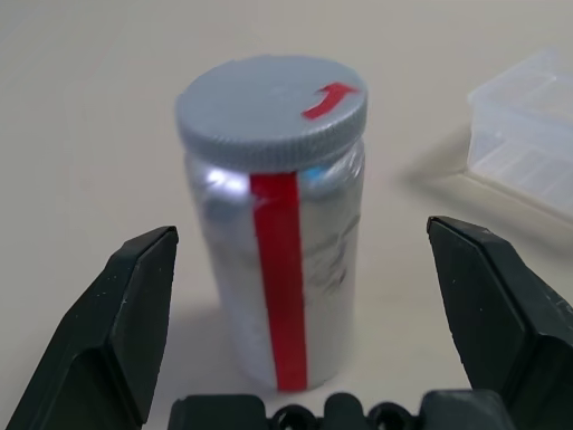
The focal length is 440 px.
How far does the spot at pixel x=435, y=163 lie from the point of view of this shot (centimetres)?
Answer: From the lens, the spot at pixel x=435, y=163 is about 26.7 cm away.
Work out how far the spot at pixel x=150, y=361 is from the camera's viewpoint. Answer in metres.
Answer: Along the camera's viewing axis, the spot at pixel x=150, y=361 is 0.096 m out.
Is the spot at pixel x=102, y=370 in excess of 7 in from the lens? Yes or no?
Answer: no
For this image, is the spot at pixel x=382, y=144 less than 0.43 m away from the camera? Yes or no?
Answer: yes
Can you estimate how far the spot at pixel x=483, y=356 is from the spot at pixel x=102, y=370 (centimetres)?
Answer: The spot at pixel x=102, y=370 and the spot at pixel x=483, y=356 are 7.6 cm apart.
